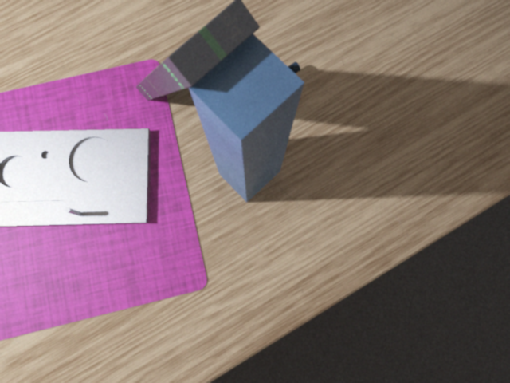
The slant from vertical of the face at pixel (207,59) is 61 degrees.
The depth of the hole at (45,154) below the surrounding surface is 0.004 m.
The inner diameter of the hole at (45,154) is 0.008 m.
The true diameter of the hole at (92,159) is 0.043 m.
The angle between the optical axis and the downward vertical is 11 degrees.
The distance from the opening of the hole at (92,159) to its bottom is 0.004 m.
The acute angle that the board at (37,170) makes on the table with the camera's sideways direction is 1 degree.
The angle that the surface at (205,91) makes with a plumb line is 90 degrees.
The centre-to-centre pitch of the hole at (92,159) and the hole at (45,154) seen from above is 0.043 m.
